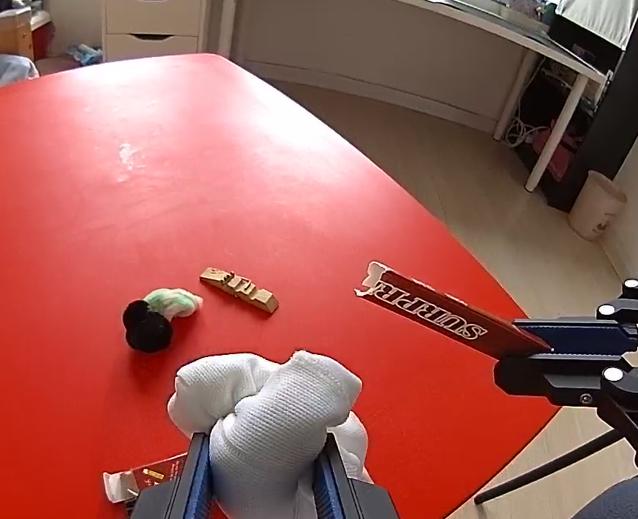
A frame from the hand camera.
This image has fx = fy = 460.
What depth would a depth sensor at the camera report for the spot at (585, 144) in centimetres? 151.0
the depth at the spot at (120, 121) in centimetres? 48.0
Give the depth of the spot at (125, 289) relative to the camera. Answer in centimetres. 29.6
